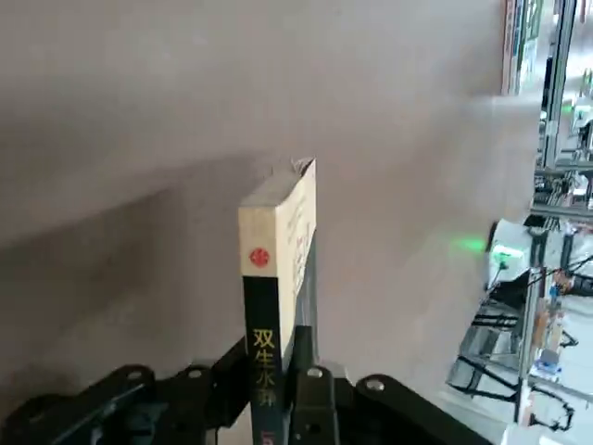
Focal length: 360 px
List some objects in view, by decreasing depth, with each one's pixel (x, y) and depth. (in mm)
1. metal frame: [552, 96]; 1946 mm
2. book: [506, 77]; 960 mm
3. book: [277, 221]; 92 mm

